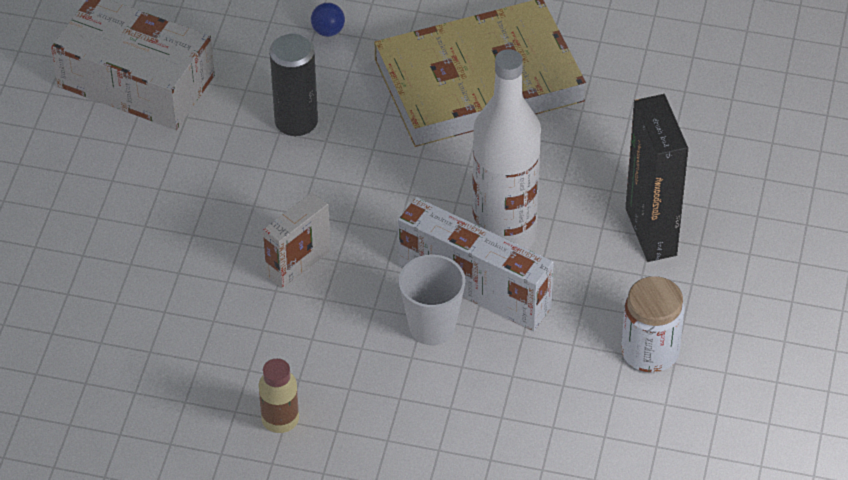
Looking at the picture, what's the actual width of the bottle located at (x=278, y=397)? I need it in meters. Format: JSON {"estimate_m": 0.04}
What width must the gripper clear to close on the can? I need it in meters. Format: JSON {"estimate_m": 0.05}
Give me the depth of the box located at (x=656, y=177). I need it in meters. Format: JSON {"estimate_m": 3.13}
